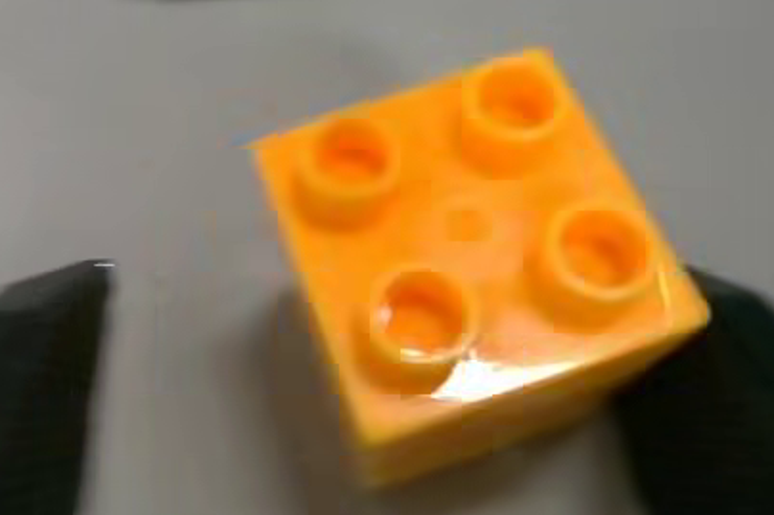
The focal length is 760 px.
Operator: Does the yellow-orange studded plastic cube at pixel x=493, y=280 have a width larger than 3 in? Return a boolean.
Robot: false
